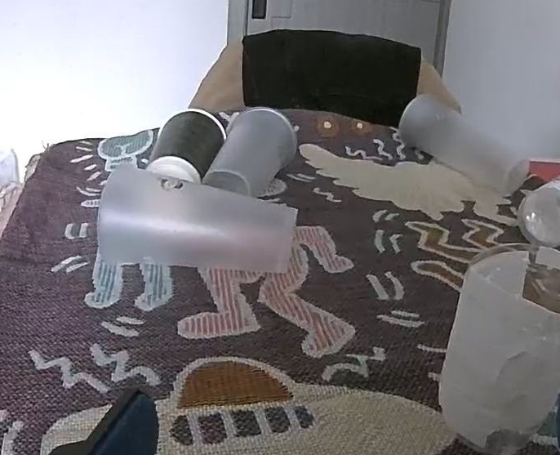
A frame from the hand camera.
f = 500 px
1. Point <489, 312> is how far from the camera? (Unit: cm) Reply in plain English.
Looking through the camera, point <489, 312> is about 21.1 centimetres away.
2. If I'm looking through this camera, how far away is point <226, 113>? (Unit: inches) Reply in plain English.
From the lens, point <226, 113> is about 28.6 inches away.
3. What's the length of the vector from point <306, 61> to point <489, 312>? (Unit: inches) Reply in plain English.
The distance from point <306, 61> to point <489, 312> is 28.5 inches.
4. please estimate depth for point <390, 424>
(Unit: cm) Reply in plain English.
Point <390, 424> appears at a camera distance of 26.6 centimetres.
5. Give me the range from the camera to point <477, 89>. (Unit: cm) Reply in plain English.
The camera is separated from point <477, 89> by 173.8 centimetres.
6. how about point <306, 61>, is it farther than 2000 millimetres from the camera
no
